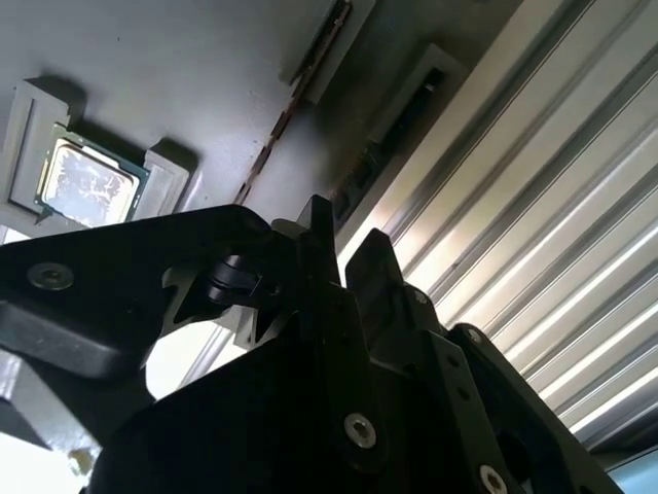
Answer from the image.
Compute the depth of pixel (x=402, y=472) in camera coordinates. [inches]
I'd say 2.5 in.
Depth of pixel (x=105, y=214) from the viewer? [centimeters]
The camera is 16.3 cm from pixel (x=105, y=214).
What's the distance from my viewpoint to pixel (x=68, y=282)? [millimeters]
It's roughly 70 mm from the lens.
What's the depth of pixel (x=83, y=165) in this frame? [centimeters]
Depth: 15.4 cm.
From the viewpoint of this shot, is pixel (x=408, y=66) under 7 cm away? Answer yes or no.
No.
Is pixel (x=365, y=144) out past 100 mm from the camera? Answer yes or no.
Yes.
